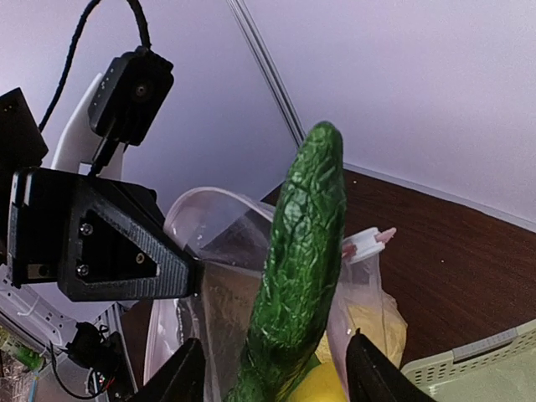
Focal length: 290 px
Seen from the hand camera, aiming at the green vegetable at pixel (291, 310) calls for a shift up.
